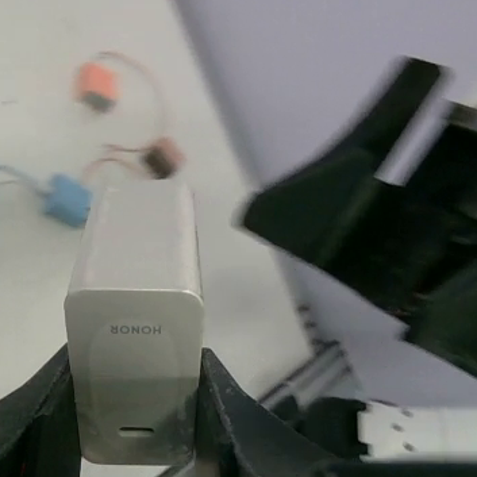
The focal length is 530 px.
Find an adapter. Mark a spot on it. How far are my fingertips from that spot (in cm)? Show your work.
Where the fingertips would meet: at (143, 357), depth ≈ 14.9 cm
Adapter: at (134, 296), depth ≈ 10.8 cm
Ahead = object depth - fingertip depth = 10.8 - 14.9 = -4.1 cm
Right of the fingertips ≈ 0.0 cm
Down from the fingertips ≈ -1.7 cm
Distance = sqrt(ahead^2 + right^2 + down^2) = sqrt((-4.1)^2 + 0.0^2 + (-1.7)^2) = 4.4 cm
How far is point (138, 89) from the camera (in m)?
0.716
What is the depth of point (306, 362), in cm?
82.6
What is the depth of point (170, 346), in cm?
11.6
